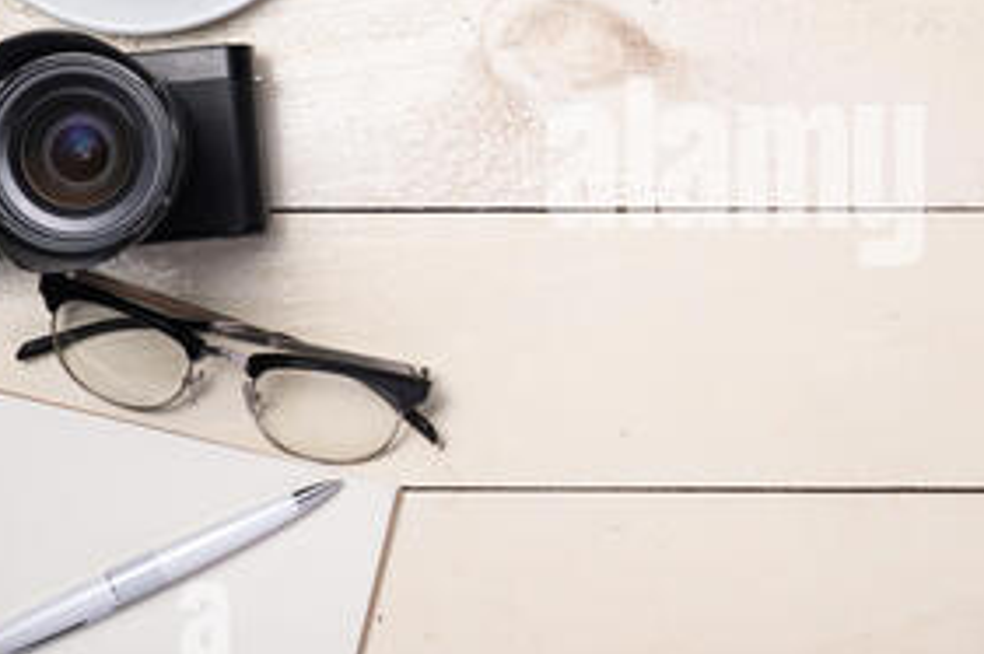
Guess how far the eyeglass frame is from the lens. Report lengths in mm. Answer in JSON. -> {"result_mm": 732}
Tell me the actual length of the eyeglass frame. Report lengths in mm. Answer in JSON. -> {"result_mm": 140}
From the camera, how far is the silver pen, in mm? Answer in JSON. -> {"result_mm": 745}
